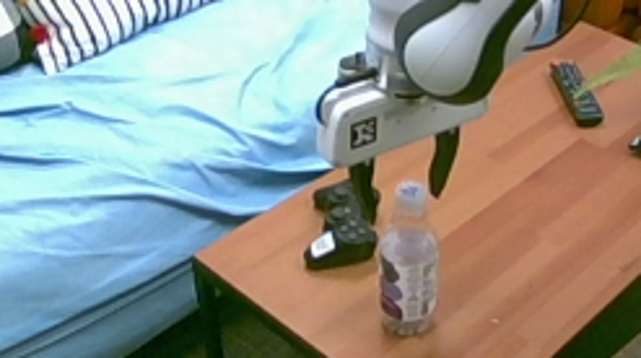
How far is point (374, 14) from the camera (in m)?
0.98
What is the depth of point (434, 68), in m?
0.86
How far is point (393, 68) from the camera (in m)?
1.00
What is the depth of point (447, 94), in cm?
87.6
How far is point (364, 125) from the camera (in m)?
1.03
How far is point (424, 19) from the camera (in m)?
0.86
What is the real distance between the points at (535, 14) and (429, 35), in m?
0.12
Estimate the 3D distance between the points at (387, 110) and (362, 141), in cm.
4.1
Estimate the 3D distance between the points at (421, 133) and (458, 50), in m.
0.24
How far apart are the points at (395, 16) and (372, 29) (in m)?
0.04
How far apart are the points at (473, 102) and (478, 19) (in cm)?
8.3
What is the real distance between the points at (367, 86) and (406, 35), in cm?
15.9
